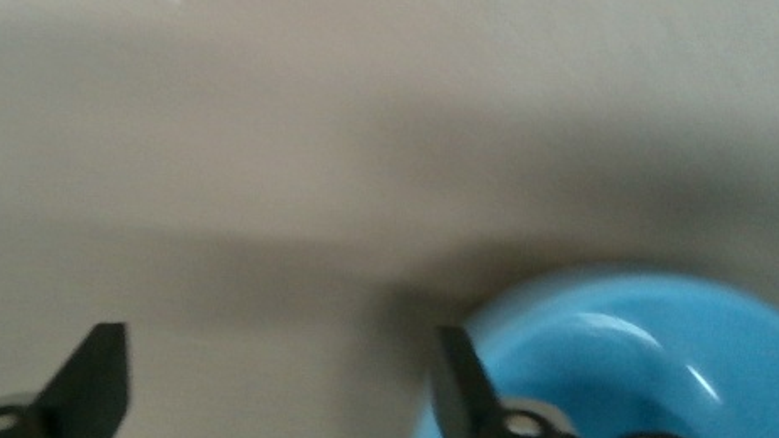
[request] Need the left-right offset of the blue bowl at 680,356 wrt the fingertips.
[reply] right by 131mm
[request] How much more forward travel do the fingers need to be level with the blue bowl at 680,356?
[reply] about 52mm
